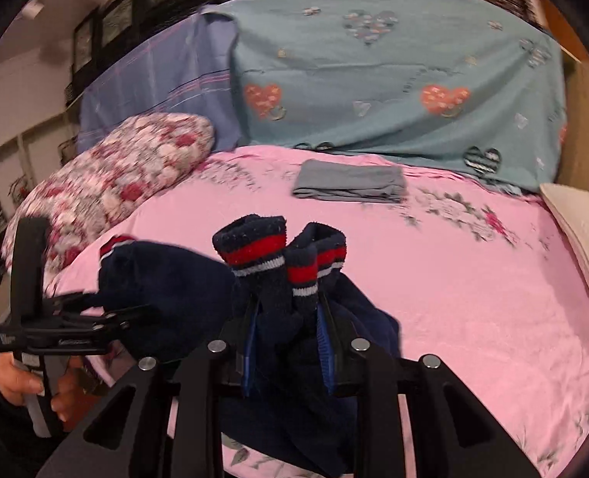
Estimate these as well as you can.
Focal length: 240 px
- From this vantage point, how far off is point (420, 180)?
A: 57.4 cm
B: 27.9 cm
- A
- depth of point (152, 212)
A: 34.8 cm
B: 53.8 cm
- B
- Report the depth value at point (473, 169).
A: 56.9 cm
B: 33.8 cm
C: 20.1 cm
- A
- what is distance of point (482, 266) to the camera
A: 31.7 cm
B: 60.8 cm
- A
- camera distance: point (266, 280) less than point (326, 182)?
A: Yes
B: No
- A
